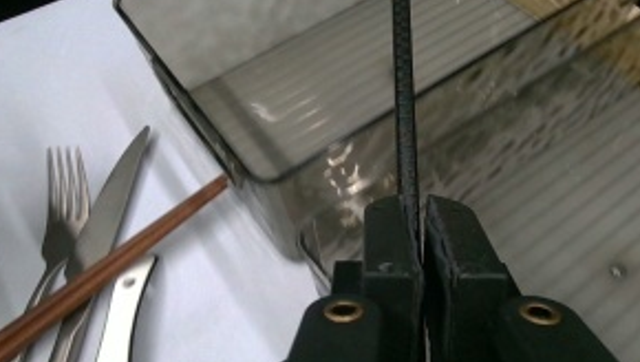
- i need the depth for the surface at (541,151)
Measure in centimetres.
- Approximately 26.8 centimetres.
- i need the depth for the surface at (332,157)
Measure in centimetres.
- Approximately 19.1 centimetres.
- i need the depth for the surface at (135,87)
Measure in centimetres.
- Approximately 33.7 centimetres.
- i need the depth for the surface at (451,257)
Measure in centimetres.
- Approximately 7.6 centimetres.
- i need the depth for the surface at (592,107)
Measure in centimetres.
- Approximately 26.5 centimetres.
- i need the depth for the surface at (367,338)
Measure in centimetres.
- Approximately 6.2 centimetres.
